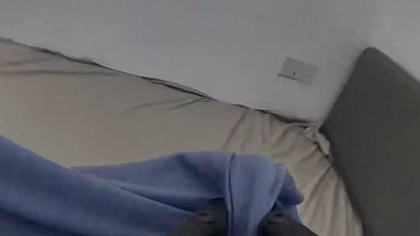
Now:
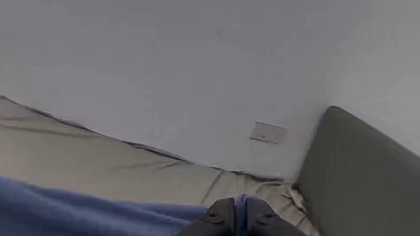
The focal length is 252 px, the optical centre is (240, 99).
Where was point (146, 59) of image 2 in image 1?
out of view
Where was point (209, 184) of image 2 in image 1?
[233, 125]
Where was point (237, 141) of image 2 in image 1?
[264, 77]
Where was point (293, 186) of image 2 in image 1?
[320, 129]
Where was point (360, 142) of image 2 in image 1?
[402, 94]
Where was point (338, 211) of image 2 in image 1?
[368, 165]
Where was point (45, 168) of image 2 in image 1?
[54, 116]
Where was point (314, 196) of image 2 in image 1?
[342, 145]
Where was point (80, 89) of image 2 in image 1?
[91, 23]
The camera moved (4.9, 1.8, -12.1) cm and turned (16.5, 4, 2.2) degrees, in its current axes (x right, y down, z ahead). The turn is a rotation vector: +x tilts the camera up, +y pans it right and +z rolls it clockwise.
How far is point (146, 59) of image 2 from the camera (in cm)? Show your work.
Match in image 1: out of view, so can't triangulate
Estimated depth ≈ 112.1 cm
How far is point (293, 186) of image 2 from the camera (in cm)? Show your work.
Match in image 1: (320, 129)
Lens distortion: too large to triangulate
Estimated depth ≈ 128.4 cm
